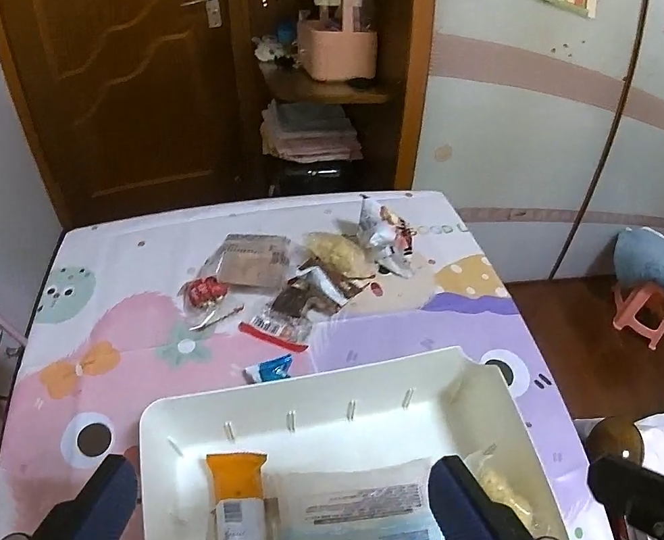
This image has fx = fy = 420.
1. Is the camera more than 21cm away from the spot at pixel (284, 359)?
yes
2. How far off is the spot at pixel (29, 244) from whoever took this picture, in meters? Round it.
~1.25m
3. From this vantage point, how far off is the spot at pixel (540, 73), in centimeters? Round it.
~95cm
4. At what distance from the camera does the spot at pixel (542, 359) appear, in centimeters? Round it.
~46cm
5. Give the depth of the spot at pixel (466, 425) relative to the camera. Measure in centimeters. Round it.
~38cm
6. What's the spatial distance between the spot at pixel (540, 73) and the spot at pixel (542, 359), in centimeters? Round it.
~87cm
